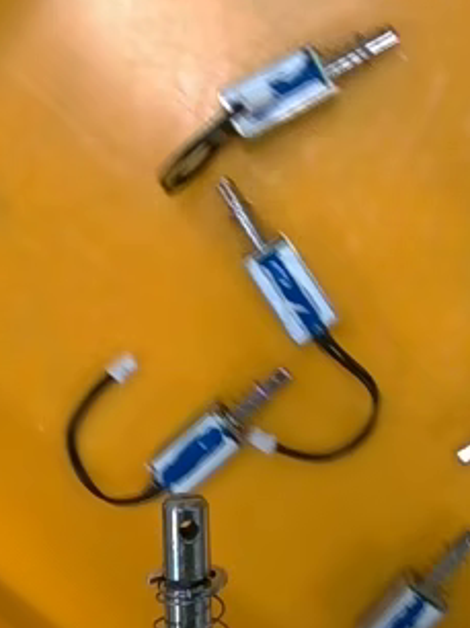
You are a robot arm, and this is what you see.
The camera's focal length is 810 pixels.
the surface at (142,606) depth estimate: 26.9 centimetres
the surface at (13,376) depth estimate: 26.1 centimetres
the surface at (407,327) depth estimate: 25.4 centimetres
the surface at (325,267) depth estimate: 25.3 centimetres
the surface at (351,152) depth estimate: 24.9 centimetres
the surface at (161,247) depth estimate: 25.4 centimetres
